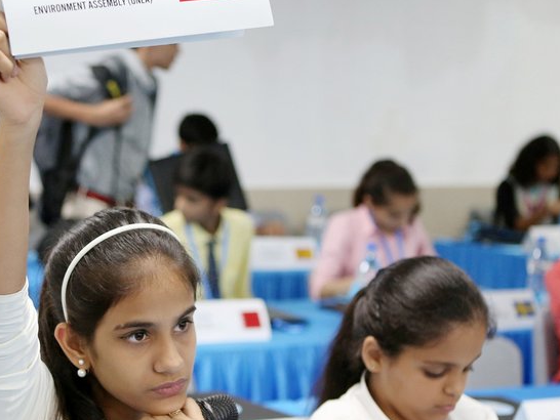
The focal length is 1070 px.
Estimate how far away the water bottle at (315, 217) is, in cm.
746.1
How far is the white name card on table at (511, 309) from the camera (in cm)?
424.2
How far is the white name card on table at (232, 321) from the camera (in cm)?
372.5
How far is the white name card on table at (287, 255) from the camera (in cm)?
591.4
